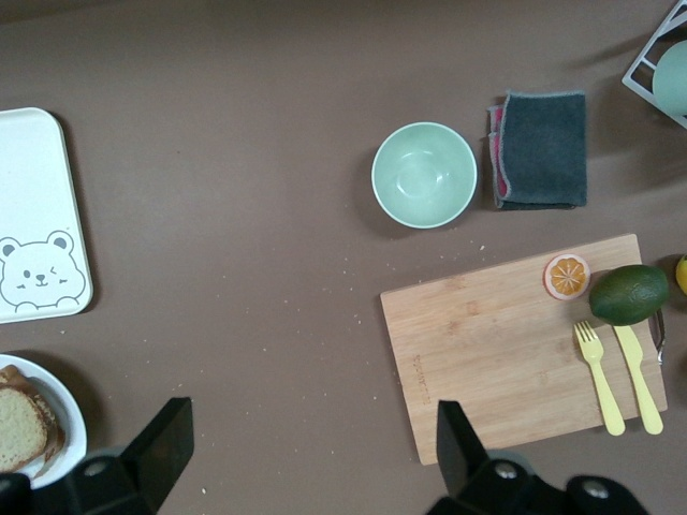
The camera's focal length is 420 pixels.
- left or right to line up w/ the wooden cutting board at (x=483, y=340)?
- right
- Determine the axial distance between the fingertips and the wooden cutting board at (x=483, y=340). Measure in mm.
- approx. 355 mm
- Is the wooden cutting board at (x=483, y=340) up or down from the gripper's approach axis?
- down
